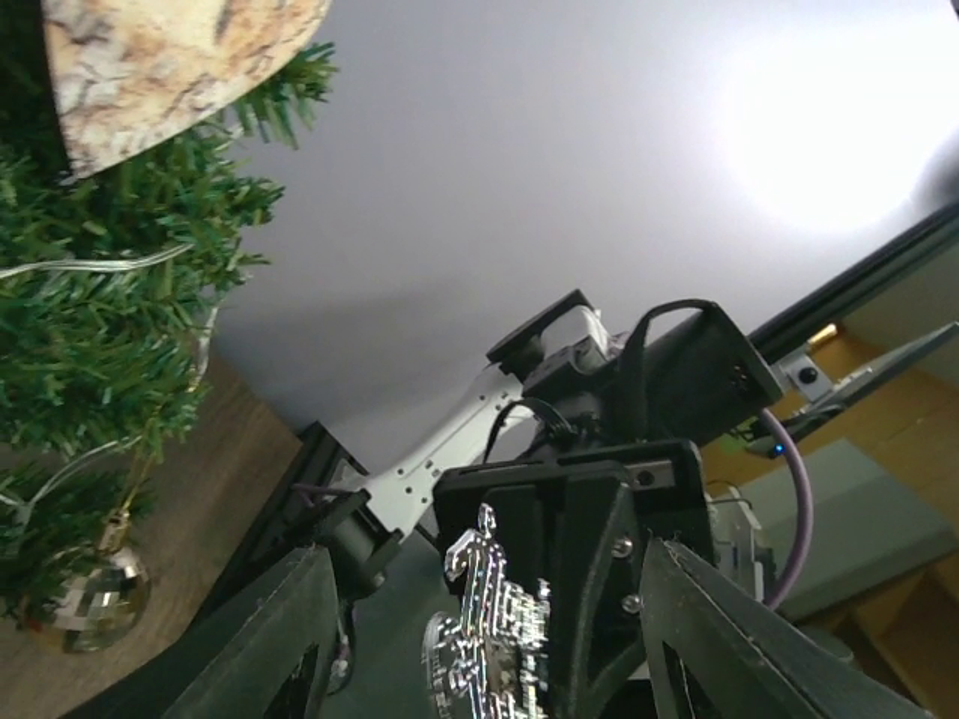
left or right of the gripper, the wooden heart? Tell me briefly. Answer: Left, that's it.
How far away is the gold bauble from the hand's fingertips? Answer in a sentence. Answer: The gap is 17.3 centimetres.
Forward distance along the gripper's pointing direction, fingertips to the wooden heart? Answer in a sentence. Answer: That'd be 6.6 centimetres.
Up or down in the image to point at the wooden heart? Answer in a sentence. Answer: I'd say up.
